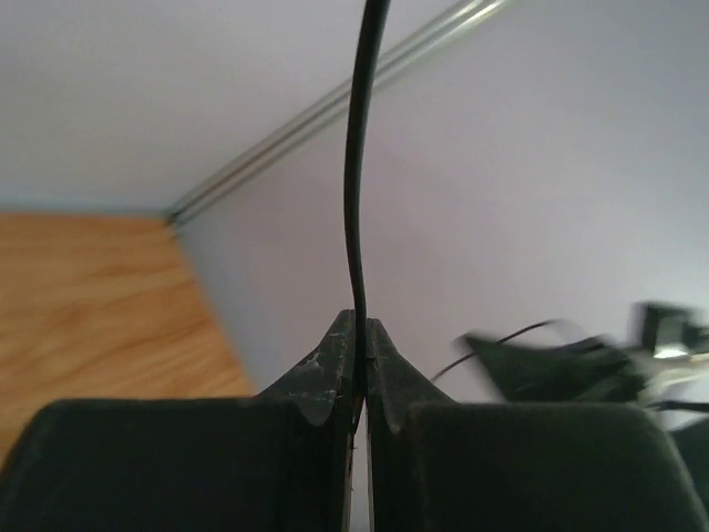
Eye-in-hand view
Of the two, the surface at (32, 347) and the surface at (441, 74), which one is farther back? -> The surface at (441, 74).
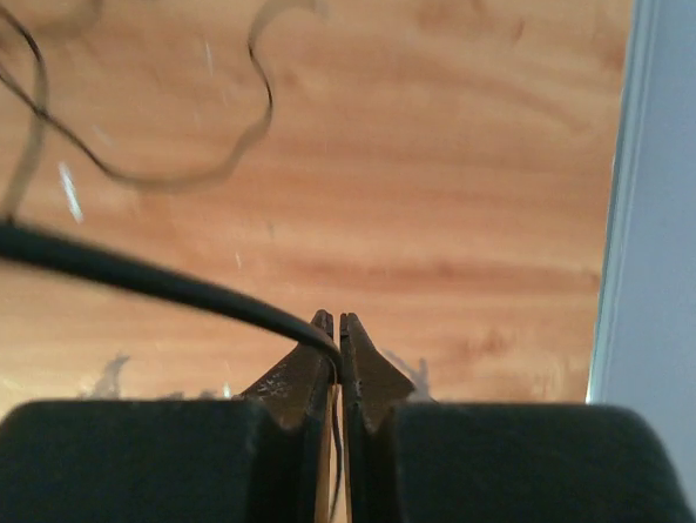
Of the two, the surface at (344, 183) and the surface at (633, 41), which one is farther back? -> The surface at (633, 41).
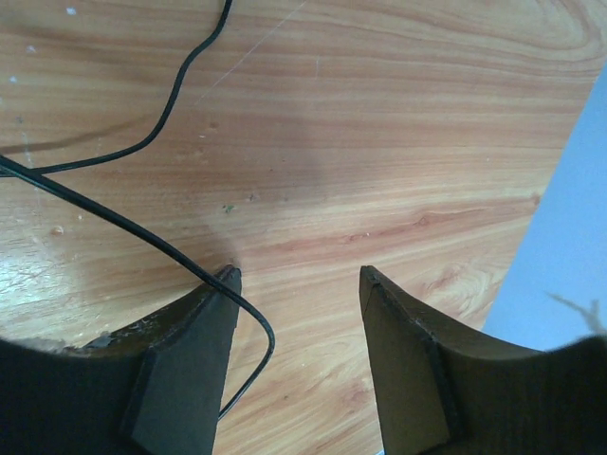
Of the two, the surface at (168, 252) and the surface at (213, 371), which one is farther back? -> The surface at (168, 252).
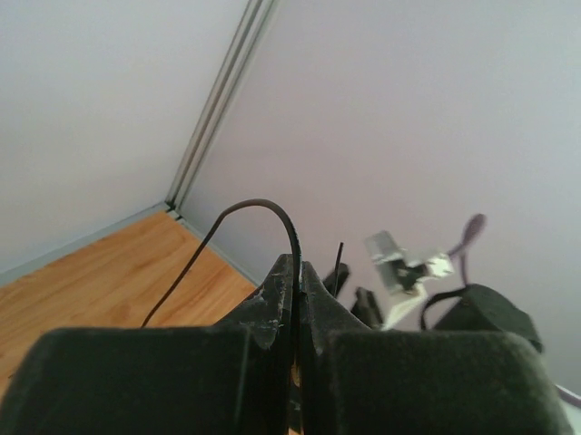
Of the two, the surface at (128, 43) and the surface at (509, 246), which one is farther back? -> The surface at (509, 246).
